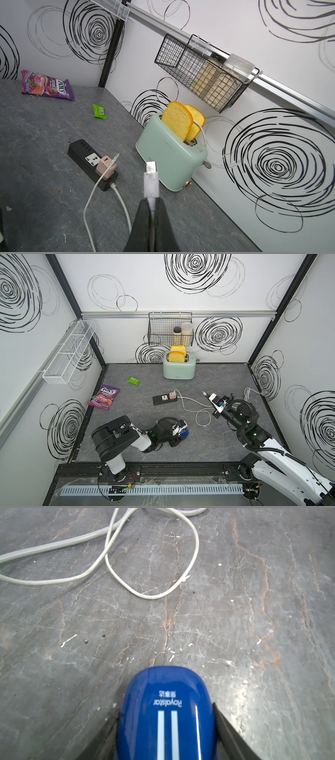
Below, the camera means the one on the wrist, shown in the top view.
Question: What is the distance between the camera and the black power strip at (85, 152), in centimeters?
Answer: 37.6 centimeters.

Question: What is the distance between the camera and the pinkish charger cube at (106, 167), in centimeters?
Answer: 33.2 centimeters.

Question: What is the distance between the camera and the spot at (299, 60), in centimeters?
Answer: 43.5 centimeters.

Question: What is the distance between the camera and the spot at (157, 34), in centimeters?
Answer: 64.5 centimeters.

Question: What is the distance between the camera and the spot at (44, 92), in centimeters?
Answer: 47.9 centimeters.

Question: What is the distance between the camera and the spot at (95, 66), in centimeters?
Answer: 75.8 centimeters.

